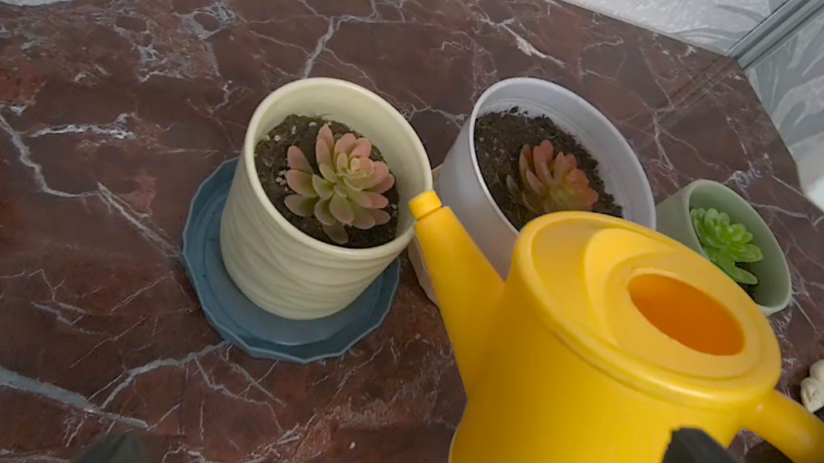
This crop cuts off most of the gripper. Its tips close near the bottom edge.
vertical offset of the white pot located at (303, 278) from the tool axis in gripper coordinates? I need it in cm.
Shift 8.8 centimeters down.
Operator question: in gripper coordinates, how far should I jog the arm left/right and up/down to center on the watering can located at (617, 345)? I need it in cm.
Shift 6.9 centimeters right and 3.8 centimeters down.
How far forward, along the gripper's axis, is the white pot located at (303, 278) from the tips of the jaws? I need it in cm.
Approx. 15.5 centimeters.
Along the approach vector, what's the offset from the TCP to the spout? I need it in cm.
Roughly 13.2 centimeters ahead of the tips.
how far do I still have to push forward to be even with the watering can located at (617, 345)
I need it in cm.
Approx. 6.3 centimeters.
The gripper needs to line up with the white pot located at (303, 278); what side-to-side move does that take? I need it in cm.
4.8 centimeters left.
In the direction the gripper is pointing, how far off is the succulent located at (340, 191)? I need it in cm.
18.4 centimeters or so.
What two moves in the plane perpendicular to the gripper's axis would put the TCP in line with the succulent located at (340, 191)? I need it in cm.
Shift 3.1 centimeters left and 5.8 centimeters down.
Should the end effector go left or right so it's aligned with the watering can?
I'd say right.
